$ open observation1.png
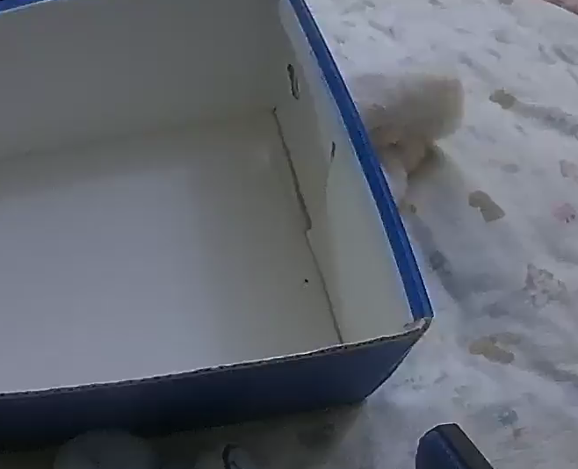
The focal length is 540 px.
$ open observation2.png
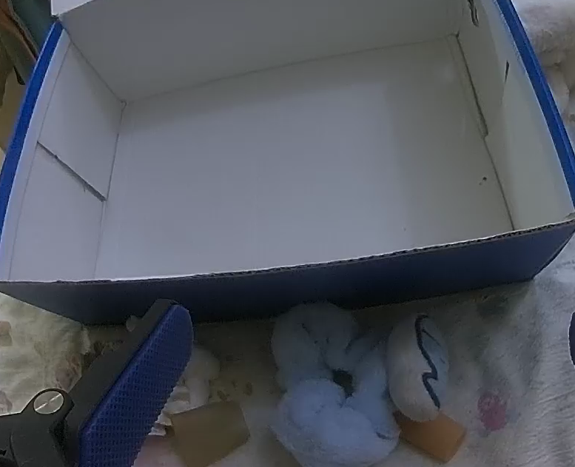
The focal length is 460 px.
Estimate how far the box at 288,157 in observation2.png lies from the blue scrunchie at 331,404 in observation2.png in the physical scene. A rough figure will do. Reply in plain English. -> I'd say 193 millimetres.
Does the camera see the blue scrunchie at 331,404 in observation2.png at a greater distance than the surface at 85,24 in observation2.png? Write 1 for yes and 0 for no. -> 0
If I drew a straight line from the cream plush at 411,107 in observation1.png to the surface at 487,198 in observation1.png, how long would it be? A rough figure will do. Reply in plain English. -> It comes to 89 millimetres.
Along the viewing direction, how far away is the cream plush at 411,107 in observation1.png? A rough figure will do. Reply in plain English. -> Close to 361 millimetres.
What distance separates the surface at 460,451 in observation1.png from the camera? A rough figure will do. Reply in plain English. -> I'd say 95 millimetres.
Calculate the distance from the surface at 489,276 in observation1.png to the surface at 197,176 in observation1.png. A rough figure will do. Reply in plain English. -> Close to 205 millimetres.
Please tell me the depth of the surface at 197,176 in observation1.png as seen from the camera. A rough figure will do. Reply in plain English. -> 360 millimetres or so.
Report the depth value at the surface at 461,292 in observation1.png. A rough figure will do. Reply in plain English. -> It's about 330 millimetres away.
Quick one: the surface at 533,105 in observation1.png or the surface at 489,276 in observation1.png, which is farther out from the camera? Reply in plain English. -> The surface at 533,105 in observation1.png is further.
